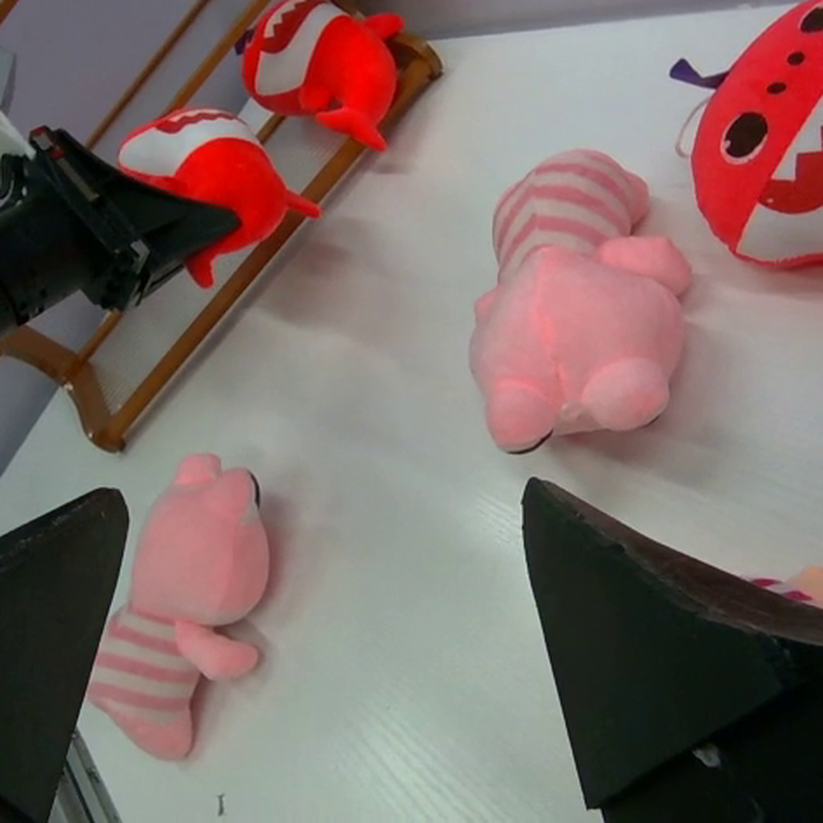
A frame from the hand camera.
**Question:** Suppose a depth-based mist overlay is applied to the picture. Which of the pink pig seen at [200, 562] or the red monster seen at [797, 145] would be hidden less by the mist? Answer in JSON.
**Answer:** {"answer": "the red monster"}

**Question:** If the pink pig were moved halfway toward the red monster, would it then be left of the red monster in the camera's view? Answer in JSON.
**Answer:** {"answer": "yes"}

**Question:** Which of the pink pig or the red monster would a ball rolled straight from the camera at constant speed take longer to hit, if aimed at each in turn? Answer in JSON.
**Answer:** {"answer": "the pink pig"}

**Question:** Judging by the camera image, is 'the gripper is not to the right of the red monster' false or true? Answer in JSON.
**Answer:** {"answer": "true"}

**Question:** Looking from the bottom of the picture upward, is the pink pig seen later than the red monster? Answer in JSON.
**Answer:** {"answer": "no"}

